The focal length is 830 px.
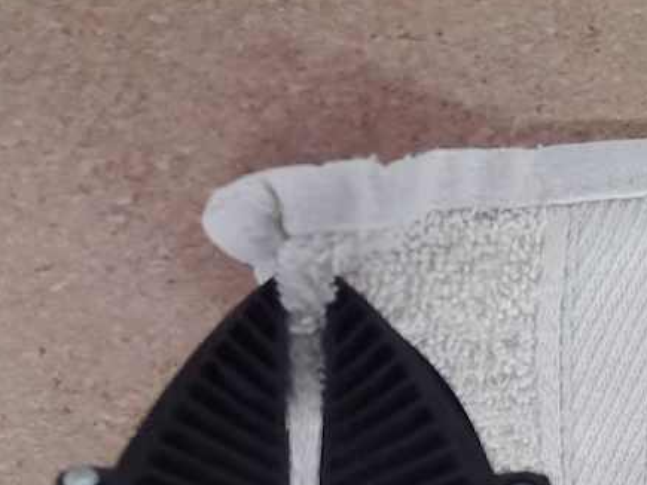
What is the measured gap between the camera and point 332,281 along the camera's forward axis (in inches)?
4.95

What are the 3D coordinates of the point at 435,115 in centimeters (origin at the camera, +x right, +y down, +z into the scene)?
(1.7, -1.9, 12.4)

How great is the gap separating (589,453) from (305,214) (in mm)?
66

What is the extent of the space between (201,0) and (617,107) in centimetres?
6.9

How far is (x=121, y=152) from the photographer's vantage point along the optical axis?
0.12 m

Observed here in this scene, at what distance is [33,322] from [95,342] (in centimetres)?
1.1

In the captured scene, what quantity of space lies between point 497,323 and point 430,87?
0.04m

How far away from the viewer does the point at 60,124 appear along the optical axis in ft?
0.39

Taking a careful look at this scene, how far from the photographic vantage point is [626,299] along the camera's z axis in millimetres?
130

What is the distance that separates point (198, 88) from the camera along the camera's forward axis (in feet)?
0.40

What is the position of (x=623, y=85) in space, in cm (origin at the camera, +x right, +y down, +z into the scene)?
(5.0, -2.6, 12.6)

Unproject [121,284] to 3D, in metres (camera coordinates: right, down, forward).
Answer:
(-0.031, 0.007, 0.123)

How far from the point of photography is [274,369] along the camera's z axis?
0.12 metres

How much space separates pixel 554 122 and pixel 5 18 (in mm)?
89

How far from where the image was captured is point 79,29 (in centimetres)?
11.8

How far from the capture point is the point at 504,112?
0.12 m

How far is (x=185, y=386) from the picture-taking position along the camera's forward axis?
0.11m
